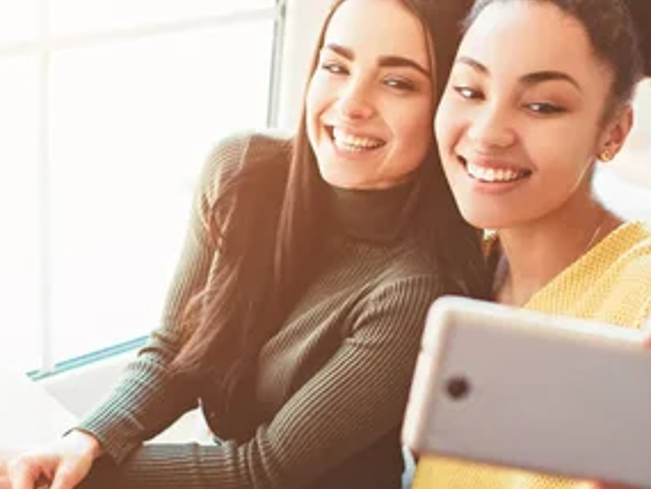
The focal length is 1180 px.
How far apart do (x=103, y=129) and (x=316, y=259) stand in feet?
2.01

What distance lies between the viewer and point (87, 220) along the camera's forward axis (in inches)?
74.9

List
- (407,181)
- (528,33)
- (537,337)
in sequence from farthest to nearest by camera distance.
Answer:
(407,181)
(528,33)
(537,337)

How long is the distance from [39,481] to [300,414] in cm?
27

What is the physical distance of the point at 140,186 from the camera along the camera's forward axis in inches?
77.6

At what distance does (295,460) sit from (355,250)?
0.25 metres

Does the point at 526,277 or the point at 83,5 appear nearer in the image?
the point at 526,277

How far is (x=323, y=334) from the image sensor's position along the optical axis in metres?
1.26

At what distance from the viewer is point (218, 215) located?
4.55ft

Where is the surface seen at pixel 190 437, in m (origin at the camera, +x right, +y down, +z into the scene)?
(-0.24, 0.35, 2.09)

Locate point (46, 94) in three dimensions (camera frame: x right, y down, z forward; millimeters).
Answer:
(-399, -213, 1706)

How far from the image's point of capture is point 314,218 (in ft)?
4.38

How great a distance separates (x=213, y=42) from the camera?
1896mm

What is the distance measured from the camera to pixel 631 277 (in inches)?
42.7

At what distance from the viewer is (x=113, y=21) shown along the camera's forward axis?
68.9 inches

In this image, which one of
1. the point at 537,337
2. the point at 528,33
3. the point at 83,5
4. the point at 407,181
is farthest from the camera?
the point at 83,5

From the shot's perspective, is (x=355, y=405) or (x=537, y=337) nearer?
(x=537, y=337)

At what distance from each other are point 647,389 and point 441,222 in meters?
0.66

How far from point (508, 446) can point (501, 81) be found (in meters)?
0.55

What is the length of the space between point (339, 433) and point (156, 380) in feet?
0.90

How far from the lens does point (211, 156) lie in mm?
1418

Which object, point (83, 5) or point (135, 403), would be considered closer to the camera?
point (135, 403)

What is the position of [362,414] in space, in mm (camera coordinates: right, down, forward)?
(38, 175, 1198)
